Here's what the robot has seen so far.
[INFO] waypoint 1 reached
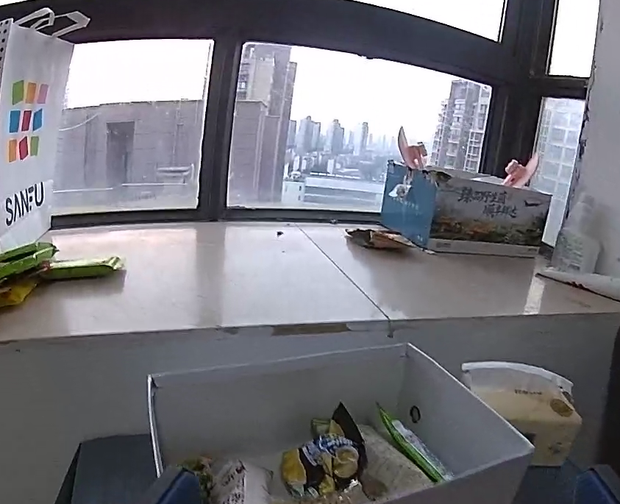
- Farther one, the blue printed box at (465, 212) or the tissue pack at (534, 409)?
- The blue printed box.
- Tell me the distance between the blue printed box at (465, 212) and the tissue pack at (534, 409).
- 19.7 inches.
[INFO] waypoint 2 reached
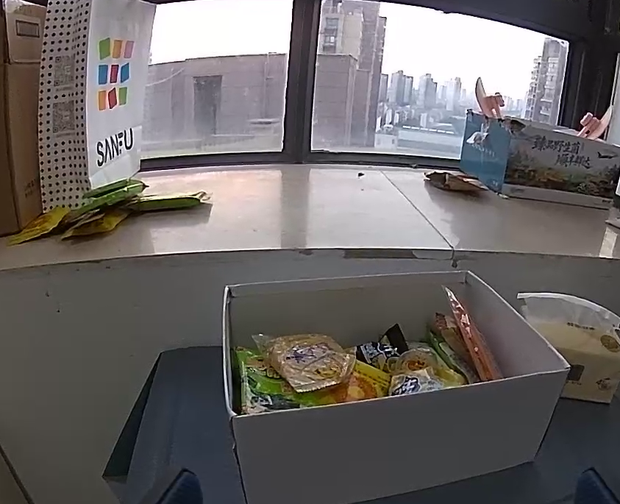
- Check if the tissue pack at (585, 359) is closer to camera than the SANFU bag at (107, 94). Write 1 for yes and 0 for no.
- 1
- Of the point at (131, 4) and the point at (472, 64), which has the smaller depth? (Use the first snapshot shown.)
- The point at (131, 4).
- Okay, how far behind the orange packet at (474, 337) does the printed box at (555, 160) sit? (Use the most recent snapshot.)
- 15.9 inches.
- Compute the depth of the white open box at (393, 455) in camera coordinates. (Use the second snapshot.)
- 13.0 inches.
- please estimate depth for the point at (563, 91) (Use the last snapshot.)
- 40.8 inches.
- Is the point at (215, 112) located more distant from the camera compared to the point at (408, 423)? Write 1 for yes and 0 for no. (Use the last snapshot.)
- 1
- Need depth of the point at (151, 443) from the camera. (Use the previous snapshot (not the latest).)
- 18.4 inches.
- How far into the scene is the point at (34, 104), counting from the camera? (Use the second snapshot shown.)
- 25.7 inches.
